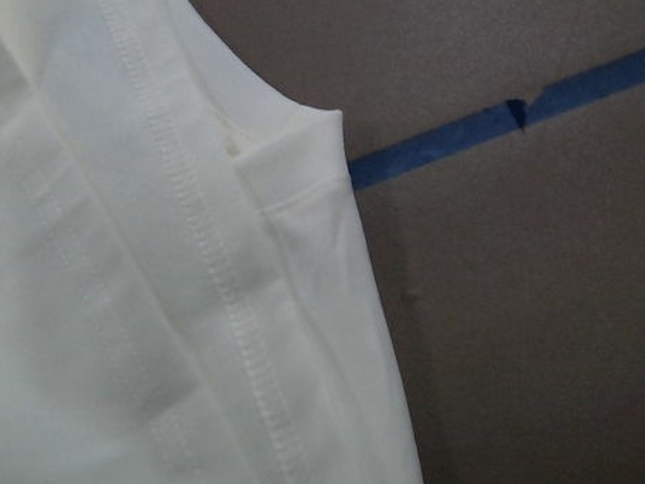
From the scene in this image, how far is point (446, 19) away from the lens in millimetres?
207

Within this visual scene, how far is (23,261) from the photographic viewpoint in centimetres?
20.2

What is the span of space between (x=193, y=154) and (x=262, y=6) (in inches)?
2.40

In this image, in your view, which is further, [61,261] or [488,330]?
[61,261]

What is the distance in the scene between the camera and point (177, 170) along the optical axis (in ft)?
0.662

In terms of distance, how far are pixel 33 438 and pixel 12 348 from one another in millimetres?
28

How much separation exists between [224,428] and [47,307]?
67mm

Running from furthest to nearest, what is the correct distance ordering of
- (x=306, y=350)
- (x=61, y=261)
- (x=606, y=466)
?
(x=61, y=261), (x=306, y=350), (x=606, y=466)

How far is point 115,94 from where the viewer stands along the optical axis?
21.5cm

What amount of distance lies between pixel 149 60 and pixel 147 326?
9.1 cm

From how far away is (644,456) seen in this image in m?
0.157

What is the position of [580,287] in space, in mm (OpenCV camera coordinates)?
(68, 12, 173)

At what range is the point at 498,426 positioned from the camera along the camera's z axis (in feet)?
0.546

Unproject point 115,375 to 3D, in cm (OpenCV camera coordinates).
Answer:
(-5.9, 3.8, 18.5)

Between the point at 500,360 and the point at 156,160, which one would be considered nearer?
the point at 500,360

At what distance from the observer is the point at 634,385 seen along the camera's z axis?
0.535 feet

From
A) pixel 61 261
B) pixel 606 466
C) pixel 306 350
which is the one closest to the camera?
pixel 606 466

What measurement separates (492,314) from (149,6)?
159 mm

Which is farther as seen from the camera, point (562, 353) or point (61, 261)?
point (61, 261)

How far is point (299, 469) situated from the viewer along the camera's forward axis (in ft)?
0.551

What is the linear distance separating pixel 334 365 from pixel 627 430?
7.4 cm

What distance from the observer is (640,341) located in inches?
6.53

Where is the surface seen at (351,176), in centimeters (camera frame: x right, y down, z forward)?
(0.9, -2.0, 19.7)
